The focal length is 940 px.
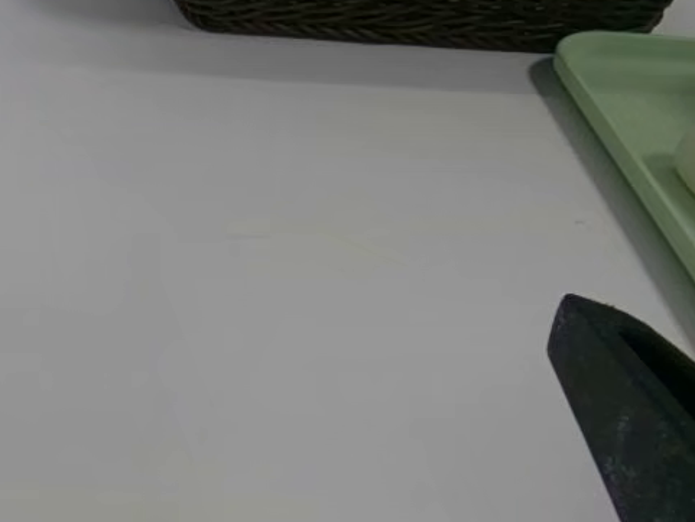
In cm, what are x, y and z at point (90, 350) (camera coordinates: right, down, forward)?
(-7.5, 2.6, 26.5)

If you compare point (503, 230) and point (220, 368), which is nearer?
point (220, 368)

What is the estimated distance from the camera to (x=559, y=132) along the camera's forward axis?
1.416 feet

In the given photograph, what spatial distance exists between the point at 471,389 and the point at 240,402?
6.9cm

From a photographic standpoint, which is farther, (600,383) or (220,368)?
(220,368)

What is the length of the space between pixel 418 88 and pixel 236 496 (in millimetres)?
261

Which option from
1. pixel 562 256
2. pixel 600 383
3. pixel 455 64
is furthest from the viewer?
pixel 455 64

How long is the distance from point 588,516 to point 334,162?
0.588ft

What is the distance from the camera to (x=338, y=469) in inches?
9.73

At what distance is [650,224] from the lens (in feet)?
1.245

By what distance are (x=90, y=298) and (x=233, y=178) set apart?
0.092 m

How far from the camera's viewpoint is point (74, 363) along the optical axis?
259mm

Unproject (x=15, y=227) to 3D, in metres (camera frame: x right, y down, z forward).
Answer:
(-0.114, -0.012, 0.308)

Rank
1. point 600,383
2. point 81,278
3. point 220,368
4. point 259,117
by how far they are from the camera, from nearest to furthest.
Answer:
point 600,383 < point 220,368 < point 81,278 < point 259,117

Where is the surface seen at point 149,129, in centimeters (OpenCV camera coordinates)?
(-8.1, -5.4, 37.8)

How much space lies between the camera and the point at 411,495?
9.64 inches

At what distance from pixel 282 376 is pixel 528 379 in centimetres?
7.4

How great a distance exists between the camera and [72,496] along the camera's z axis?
0.221 meters

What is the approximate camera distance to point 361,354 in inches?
11.29

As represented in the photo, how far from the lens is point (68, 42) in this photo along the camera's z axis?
43.8 centimetres

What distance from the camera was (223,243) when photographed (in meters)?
0.322

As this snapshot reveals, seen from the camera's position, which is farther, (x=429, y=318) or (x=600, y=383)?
(x=429, y=318)

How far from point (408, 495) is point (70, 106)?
0.753 feet
